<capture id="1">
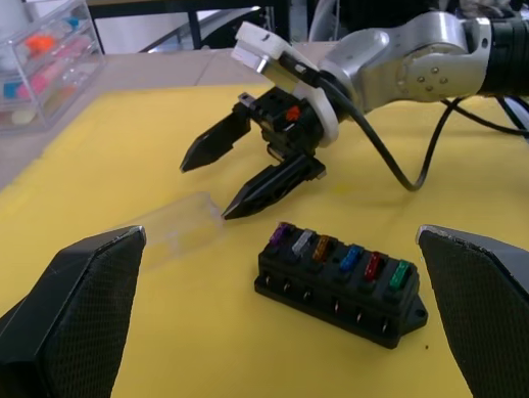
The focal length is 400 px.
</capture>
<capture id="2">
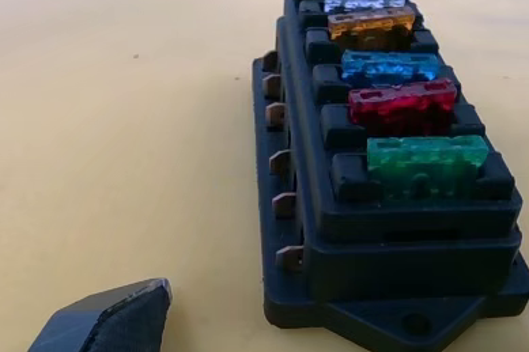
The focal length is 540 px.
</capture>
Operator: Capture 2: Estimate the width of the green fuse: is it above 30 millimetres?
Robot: no
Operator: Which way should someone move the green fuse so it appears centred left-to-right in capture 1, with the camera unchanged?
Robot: left
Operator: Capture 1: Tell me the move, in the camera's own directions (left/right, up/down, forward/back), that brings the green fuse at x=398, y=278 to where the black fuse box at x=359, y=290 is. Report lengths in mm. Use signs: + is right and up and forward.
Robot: (-20, -7, 3)
